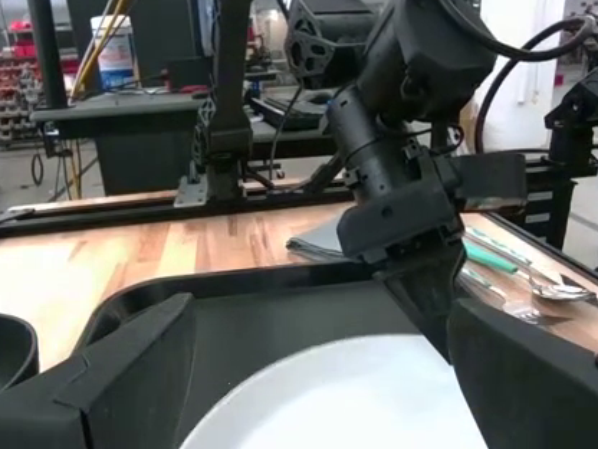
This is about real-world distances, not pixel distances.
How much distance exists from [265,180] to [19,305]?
411mm

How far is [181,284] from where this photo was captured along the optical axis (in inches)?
19.26

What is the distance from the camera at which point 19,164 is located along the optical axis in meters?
4.09

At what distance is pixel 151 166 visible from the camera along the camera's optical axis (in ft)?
8.05

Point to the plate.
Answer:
(319, 416)

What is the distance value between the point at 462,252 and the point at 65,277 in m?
0.47

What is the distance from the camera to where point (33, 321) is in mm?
466

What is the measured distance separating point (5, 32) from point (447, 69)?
501.3cm

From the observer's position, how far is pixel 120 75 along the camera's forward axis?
1232mm

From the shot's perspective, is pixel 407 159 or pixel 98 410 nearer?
pixel 98 410

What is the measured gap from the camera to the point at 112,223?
71.2cm

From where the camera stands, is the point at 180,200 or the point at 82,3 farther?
the point at 82,3

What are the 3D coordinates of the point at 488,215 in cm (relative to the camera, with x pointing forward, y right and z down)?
(68.5, 27.3, -1.3)

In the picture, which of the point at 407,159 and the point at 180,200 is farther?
the point at 180,200

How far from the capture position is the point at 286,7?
1.292 ft

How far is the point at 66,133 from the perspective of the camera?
100.6cm

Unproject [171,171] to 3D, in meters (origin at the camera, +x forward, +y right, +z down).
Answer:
(2.394, -0.661, -0.271)

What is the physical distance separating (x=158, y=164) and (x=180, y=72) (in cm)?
132.2
